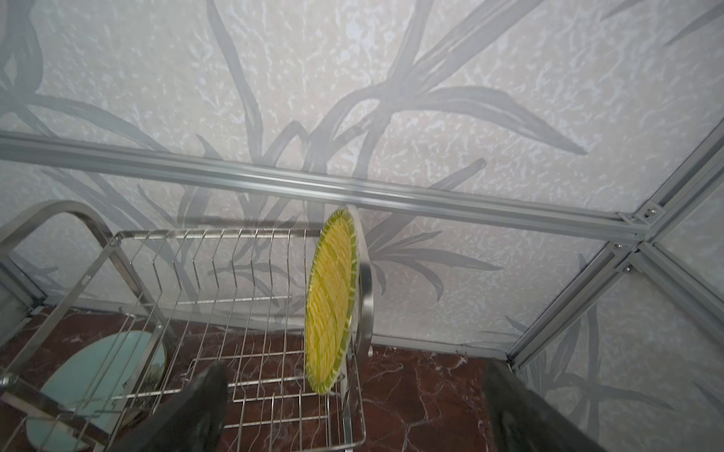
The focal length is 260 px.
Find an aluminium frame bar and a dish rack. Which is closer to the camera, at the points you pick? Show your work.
Aluminium frame bar: pixel (514, 212), depth ~ 38.3 cm
Dish rack: pixel (217, 284), depth ~ 58.6 cm
Depths: 38.3 < 58.6
Closer to the camera: aluminium frame bar
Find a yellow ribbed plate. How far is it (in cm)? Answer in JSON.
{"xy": [325, 308], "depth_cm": 30.3}
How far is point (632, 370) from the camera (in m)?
0.408
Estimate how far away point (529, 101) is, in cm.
32.4
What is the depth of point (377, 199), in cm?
39.0
